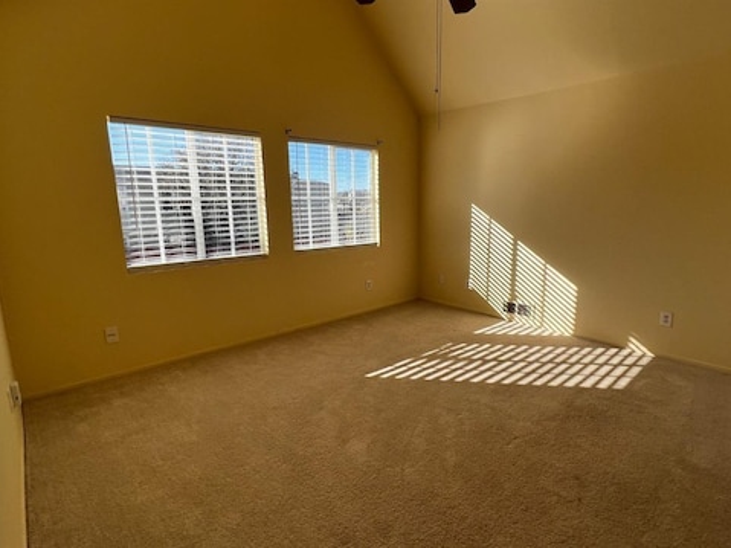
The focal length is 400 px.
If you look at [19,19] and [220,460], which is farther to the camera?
[19,19]

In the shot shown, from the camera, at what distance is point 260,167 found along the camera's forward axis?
3611 millimetres

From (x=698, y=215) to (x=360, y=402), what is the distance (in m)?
2.76

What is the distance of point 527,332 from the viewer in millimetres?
3838

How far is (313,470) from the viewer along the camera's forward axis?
6.35 ft

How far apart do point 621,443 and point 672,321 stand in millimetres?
1548

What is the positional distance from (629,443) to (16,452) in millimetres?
2931

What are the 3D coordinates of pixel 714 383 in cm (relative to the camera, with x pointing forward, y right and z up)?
(261, 241, -76)

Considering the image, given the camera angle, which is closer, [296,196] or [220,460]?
[220,460]

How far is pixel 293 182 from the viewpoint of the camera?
12.6 feet

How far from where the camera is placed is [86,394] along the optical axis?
2821 millimetres

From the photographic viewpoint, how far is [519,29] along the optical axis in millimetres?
3168

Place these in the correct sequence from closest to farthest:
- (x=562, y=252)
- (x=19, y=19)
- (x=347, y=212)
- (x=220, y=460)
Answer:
(x=220, y=460), (x=19, y=19), (x=562, y=252), (x=347, y=212)

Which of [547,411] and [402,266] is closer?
[547,411]

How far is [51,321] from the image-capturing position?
282 cm

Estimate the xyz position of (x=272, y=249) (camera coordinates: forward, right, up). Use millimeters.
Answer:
(3773, -850, 227)

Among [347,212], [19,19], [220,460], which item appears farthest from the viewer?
[347,212]

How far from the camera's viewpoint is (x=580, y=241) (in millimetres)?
3476

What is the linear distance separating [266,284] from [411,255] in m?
1.98

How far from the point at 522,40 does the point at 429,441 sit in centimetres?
318

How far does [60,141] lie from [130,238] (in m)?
0.74

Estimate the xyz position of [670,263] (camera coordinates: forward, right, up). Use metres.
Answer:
(2.95, 2.36, 0.08)

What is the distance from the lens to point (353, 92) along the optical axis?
410 centimetres
